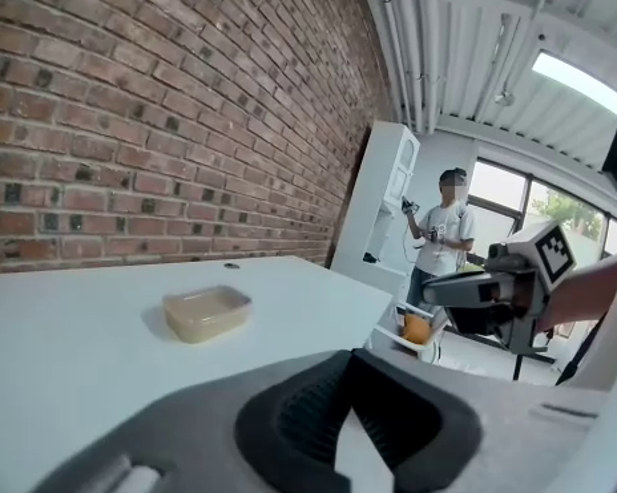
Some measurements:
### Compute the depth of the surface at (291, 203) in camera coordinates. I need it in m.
1.07 metres

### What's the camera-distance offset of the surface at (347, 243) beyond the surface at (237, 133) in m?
0.89 metres

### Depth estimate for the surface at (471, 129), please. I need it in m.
1.96 metres

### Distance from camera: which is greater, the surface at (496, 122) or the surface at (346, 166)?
the surface at (496, 122)

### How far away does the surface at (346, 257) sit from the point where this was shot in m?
1.56 metres

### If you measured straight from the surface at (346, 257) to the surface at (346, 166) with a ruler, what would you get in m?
0.70 metres

